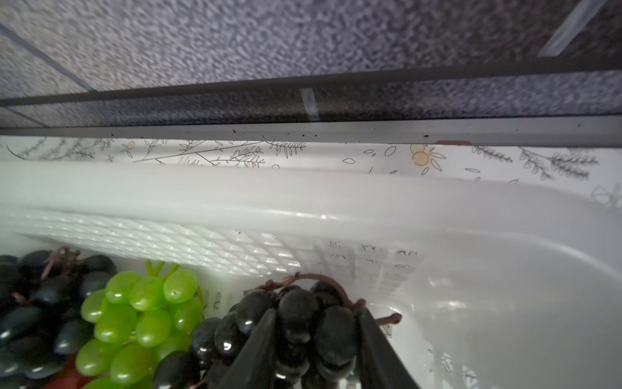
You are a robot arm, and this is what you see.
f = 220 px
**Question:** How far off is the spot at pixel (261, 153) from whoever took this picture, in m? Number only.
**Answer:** 0.19

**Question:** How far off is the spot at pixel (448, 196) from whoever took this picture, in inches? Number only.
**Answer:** 2

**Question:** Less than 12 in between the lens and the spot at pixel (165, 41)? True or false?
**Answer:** true

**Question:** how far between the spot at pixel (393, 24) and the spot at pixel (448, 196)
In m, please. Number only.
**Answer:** 0.12

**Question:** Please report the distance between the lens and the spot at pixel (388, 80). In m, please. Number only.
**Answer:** 0.16

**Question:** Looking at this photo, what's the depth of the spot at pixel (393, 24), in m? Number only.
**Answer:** 0.13

